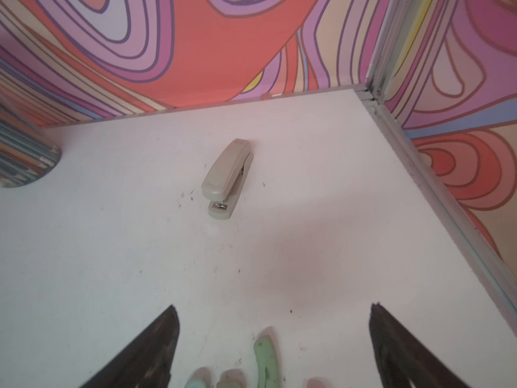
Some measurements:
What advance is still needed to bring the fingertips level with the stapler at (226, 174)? About 17.9 cm
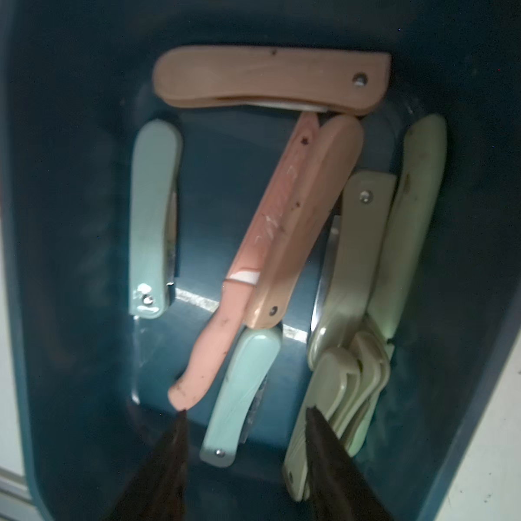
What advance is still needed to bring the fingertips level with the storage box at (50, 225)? About 5.7 cm
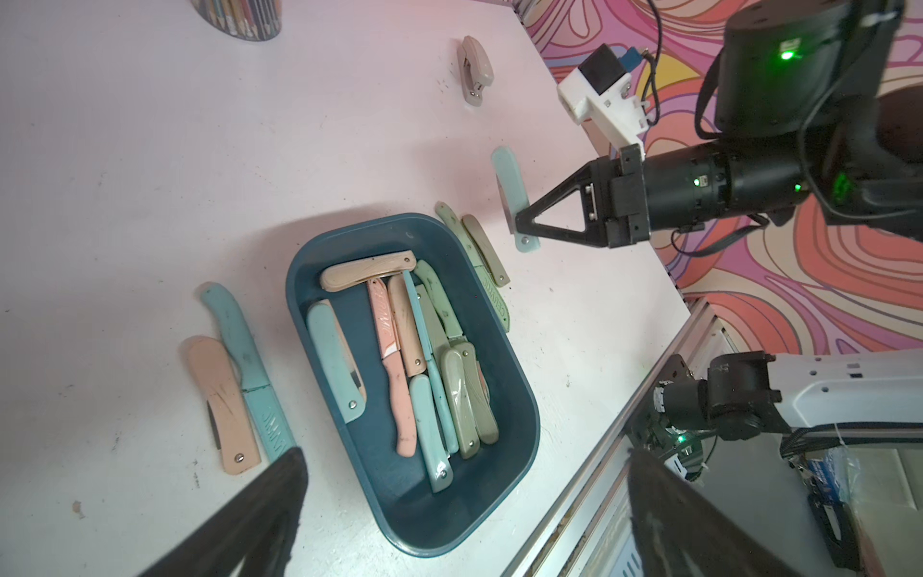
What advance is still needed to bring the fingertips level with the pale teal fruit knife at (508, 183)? About 24.1 cm
